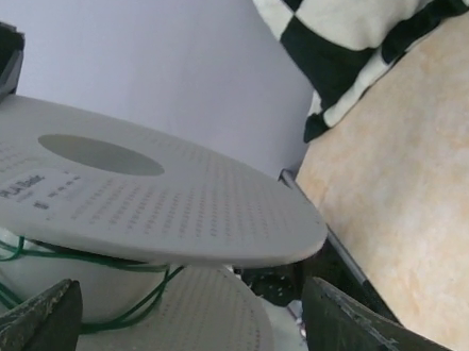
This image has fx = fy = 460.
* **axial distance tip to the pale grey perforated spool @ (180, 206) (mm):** 23
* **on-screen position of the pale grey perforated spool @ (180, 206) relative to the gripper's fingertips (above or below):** above
